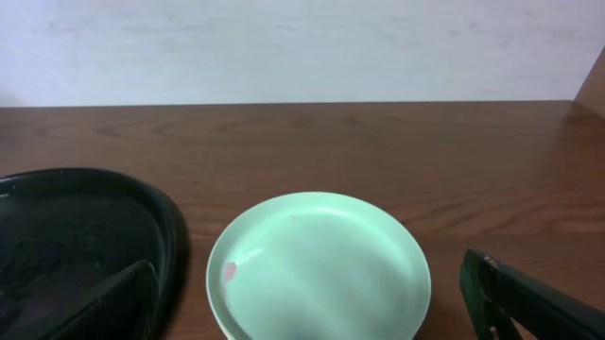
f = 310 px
Prompt: Find the white wall and give the pixel. Return JSON.
Response: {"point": [302, 47]}

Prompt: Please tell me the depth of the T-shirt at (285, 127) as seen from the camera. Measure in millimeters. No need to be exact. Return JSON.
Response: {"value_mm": null}

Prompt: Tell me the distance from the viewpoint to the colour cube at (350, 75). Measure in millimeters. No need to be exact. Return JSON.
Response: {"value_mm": null}

Prompt: If I'm looking through this camera, how far away is the spot at pixel (601, 186) (millimeters)? No need to be exact. Return JSON.
Response: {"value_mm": 402}

